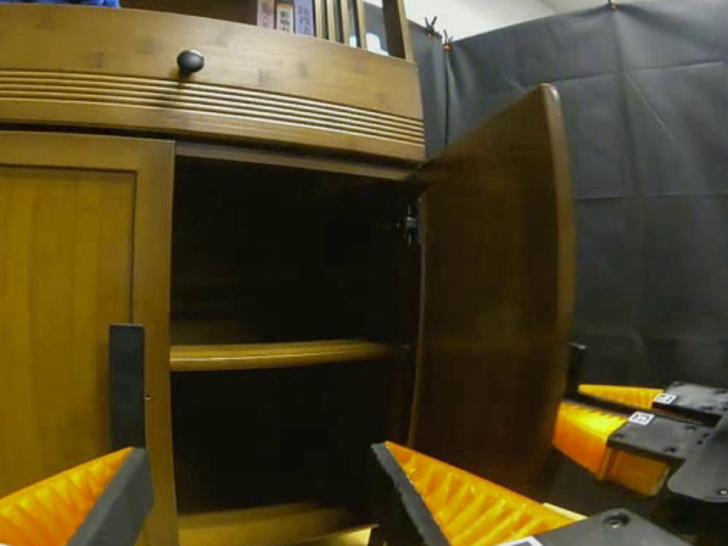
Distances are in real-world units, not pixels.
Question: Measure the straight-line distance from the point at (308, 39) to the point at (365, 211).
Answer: 28.9 centimeters

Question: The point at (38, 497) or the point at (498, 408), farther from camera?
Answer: the point at (498, 408)

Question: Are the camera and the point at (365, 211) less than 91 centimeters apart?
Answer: yep

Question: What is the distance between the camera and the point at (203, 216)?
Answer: 77.0 centimeters

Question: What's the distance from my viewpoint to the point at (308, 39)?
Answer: 45.9 centimeters

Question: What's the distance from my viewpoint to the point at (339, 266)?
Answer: 73.8 centimeters

